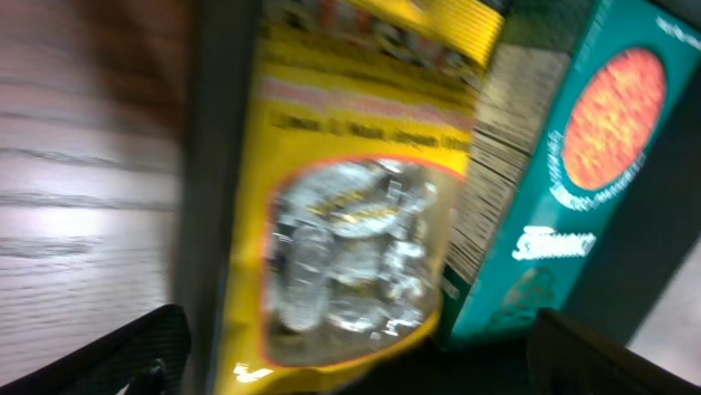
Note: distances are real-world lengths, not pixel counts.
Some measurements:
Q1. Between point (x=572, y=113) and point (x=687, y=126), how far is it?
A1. approximately 6.9 cm

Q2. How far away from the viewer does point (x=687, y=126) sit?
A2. approximately 16.1 cm

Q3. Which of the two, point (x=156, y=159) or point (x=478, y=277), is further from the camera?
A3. point (x=478, y=277)

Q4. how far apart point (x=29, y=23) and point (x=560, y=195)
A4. approximately 20.0 cm

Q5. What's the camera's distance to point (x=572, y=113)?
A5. approximately 14.0 cm

